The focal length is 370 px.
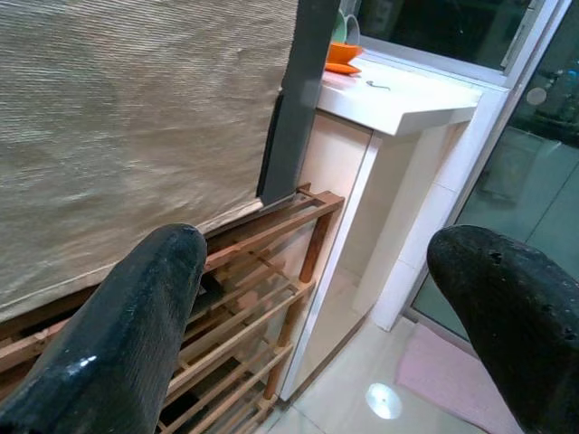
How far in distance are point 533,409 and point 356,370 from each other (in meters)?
1.058

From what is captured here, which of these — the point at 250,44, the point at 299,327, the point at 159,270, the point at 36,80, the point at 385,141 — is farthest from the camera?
the point at 299,327

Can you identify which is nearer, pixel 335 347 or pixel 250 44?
pixel 250 44

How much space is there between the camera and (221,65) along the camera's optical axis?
29.7 cm

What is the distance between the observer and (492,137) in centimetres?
98.0

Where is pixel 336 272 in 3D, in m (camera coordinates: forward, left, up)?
(0.710, -0.092, -0.115)

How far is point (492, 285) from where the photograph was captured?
0.076 m

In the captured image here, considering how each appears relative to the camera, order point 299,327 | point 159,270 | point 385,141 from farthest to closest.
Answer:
point 299,327, point 385,141, point 159,270

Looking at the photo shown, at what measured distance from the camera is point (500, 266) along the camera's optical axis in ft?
0.241

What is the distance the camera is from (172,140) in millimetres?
290

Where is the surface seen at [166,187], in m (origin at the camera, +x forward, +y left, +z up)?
(0.306, 0.103, 0.022)

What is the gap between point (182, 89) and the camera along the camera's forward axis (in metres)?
0.276

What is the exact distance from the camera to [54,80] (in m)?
0.207

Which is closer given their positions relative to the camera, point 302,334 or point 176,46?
point 176,46

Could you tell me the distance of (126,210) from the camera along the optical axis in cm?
28.2

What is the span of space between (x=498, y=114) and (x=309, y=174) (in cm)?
58.7

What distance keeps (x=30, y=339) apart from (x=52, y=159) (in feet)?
0.453

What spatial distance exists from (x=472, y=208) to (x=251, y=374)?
2.759ft

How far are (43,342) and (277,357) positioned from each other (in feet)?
1.839

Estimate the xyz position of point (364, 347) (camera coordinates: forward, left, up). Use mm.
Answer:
(1098, -227, -406)

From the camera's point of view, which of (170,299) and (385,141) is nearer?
(170,299)

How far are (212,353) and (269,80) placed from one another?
0.372m

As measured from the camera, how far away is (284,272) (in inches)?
28.35
